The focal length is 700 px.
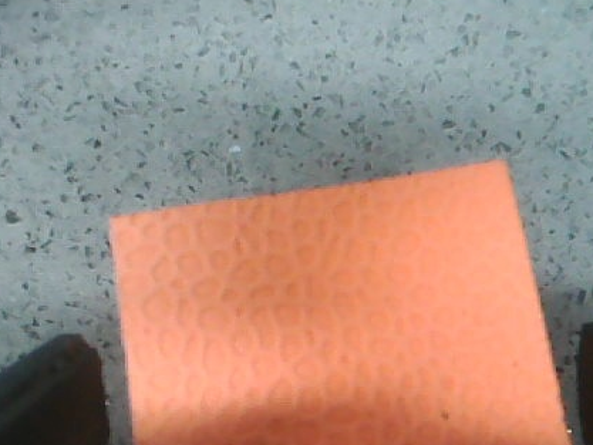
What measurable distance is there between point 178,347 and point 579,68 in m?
0.132

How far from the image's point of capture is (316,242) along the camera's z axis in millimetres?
100

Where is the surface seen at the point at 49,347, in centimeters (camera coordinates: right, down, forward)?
(-3.3, 1.7, 9.7)

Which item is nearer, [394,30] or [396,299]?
[396,299]

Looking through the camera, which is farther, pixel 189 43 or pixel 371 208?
pixel 189 43

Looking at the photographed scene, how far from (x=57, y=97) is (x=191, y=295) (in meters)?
0.092

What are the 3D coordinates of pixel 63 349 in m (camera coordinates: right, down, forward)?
(-0.031, 0.017, 0.096)

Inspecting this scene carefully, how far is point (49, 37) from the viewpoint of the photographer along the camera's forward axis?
173 millimetres

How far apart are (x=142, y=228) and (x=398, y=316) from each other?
0.038m

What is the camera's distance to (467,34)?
6.97 inches

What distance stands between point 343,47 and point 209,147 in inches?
1.66

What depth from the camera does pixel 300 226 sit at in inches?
3.96

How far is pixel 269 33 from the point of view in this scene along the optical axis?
17.5 centimetres

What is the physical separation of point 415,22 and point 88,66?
0.082 meters

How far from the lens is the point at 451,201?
10.3cm

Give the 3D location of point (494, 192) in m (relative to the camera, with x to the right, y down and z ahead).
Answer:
(0.030, -0.004, 0.103)

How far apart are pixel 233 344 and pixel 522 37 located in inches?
4.87

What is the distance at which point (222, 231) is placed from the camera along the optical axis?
100mm

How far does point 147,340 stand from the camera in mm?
95

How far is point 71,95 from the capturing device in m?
0.169

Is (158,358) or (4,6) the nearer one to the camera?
(158,358)
